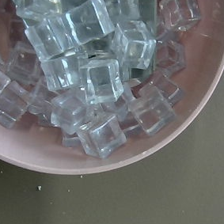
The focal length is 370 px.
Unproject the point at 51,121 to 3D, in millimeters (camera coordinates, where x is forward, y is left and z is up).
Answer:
(257, 42, -7)

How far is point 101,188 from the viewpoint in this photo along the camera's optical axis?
0.32m

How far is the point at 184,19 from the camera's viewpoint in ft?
0.87

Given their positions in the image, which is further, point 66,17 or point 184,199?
point 184,199

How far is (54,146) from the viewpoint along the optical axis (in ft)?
0.88

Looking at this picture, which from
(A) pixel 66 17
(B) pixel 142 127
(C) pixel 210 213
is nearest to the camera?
(A) pixel 66 17

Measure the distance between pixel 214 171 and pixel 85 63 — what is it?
0.532 ft

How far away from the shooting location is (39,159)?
0.24 metres

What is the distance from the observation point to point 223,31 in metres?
0.23

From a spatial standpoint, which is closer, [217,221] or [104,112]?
[104,112]

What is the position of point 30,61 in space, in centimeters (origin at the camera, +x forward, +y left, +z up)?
(26.5, 5.7, 3.5)

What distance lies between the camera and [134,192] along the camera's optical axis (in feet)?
1.06

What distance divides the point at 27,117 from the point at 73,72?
0.215ft

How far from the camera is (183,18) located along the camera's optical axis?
0.870 ft

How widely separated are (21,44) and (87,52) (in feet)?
0.17

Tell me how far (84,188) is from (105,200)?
2.2 cm

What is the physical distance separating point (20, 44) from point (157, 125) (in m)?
0.11

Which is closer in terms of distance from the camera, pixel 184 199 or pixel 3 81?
pixel 3 81

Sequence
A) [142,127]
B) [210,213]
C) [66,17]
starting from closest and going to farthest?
[66,17]
[142,127]
[210,213]

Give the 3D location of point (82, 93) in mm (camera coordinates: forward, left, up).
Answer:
(242, 19, 12)

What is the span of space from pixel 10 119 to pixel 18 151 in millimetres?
34

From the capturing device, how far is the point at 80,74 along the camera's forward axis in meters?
0.24

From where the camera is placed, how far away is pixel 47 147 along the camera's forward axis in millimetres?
265
